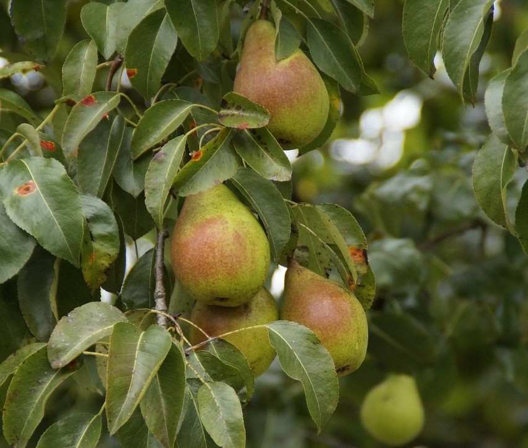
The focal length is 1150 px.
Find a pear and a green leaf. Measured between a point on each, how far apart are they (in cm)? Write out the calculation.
Pear: at (282, 88), depth ≈ 83.6 cm
Green leaf: at (307, 366), depth ≈ 77.1 cm
Offset in the image plane ≈ 19.5 cm
Depth offset = 83.6 − 77.1 = 6.5 cm
Total distance = √(offset in the image plane² + depth offset²) = √(19.5² + 6.5²) = 20.6 cm
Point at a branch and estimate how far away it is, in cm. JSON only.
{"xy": [159, 280], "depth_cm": 82.1}
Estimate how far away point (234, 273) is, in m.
0.779
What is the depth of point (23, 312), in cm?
82.6
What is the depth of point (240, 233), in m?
0.791
